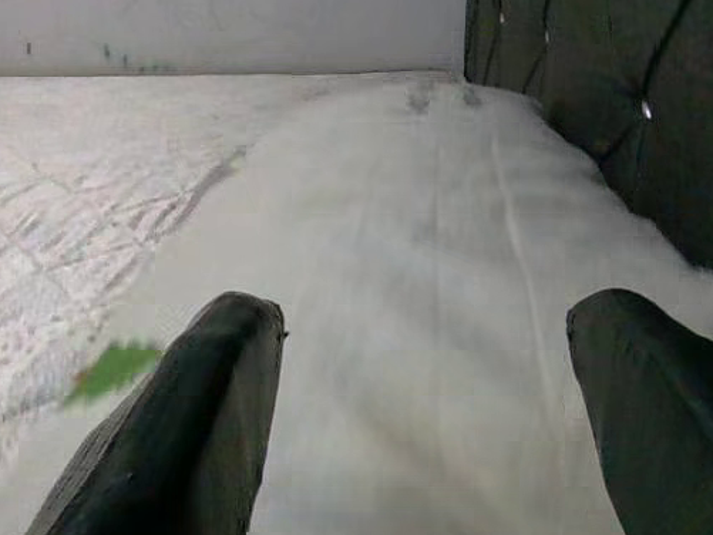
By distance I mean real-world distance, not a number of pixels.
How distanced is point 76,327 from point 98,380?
0.904 feet

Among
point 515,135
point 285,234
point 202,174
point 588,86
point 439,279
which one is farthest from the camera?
point 202,174

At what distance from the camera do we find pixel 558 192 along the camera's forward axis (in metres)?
0.299

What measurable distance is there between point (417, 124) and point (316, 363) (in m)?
0.218

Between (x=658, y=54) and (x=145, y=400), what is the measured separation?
38.6 centimetres

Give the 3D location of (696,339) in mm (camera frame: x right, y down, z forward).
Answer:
(47, 10, 77)

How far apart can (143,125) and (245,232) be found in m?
0.797

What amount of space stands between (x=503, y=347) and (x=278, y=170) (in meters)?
0.196

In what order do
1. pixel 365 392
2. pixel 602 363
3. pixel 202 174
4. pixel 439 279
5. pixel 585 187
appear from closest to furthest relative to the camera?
pixel 602 363 < pixel 365 392 < pixel 439 279 < pixel 585 187 < pixel 202 174

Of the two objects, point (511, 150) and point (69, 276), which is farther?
point (69, 276)

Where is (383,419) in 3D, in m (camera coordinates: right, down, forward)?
(0.009, 0.048, 0.184)

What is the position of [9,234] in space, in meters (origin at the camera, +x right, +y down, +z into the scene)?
(-0.376, -0.036, 0.647)

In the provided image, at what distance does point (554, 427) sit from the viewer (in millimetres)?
171

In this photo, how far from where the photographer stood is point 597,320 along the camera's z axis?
9.5cm

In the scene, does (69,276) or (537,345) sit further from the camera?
(69,276)

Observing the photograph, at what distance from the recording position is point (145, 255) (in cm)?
59.0

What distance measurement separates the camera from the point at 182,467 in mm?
61

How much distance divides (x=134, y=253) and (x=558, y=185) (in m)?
0.439

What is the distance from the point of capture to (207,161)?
823 mm

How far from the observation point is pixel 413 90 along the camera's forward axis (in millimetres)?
457

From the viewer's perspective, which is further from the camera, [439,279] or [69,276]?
[69,276]

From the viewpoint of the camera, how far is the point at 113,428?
0.066 meters

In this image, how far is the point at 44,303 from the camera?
20.46 inches
